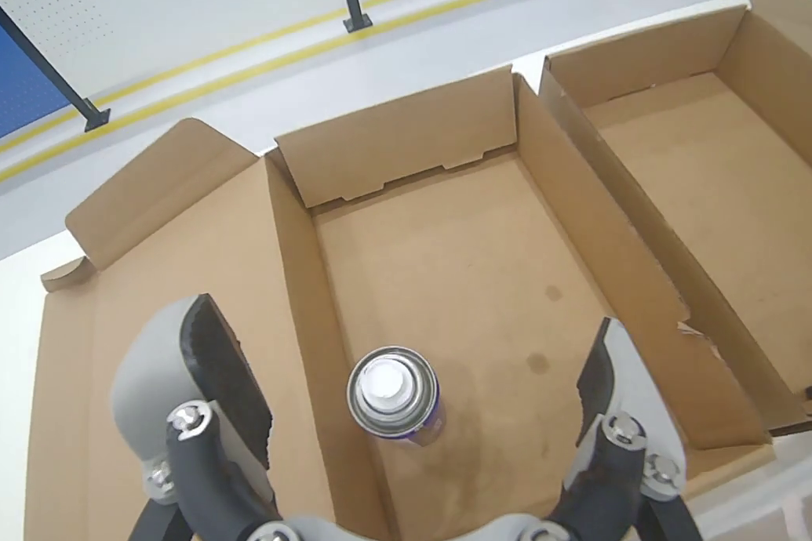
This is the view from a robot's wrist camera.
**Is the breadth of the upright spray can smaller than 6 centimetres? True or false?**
True

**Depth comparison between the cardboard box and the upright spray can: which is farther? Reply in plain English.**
The cardboard box.

